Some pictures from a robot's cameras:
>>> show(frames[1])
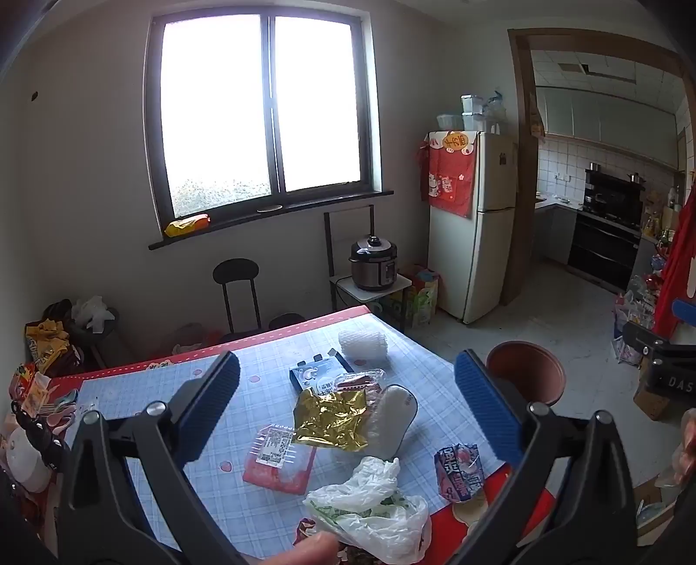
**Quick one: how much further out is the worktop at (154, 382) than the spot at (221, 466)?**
Roughly 7.4 in.

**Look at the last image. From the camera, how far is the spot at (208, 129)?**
Roughly 46.5 in.

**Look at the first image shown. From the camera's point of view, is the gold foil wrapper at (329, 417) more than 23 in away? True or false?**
False.

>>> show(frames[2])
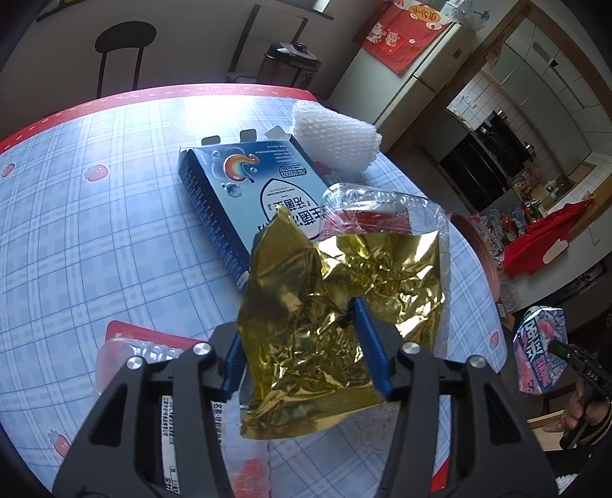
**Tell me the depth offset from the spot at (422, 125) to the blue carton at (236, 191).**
Roughly -58.5 in.

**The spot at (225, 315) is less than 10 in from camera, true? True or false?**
True.

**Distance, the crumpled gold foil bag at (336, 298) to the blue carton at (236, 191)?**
Roughly 4.4 in.

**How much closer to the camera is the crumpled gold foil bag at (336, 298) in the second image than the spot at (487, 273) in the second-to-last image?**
64.3 in.

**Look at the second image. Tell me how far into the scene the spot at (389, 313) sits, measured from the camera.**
Roughly 4.9 in.

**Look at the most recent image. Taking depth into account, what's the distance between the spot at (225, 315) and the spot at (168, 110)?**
Roughly 10.9 in.

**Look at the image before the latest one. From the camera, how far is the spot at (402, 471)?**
Roughly 15.1 in.

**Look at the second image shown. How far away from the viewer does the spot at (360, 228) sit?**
Roughly 5.9 in.

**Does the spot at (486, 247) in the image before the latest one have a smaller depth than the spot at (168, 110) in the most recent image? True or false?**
False.

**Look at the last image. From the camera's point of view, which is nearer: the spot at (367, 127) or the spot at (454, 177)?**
The spot at (367, 127).

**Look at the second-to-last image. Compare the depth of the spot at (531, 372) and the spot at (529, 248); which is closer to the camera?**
The spot at (531, 372).

